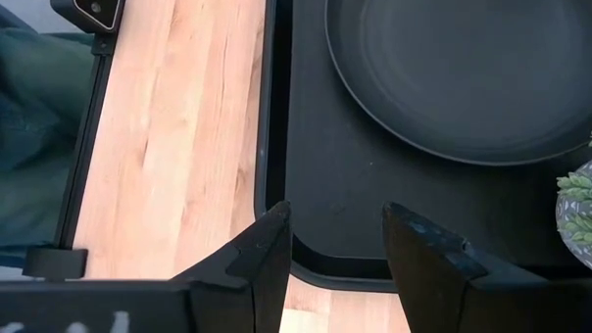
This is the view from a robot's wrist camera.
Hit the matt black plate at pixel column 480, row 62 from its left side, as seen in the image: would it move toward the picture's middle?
no
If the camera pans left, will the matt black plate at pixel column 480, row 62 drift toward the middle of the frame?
no
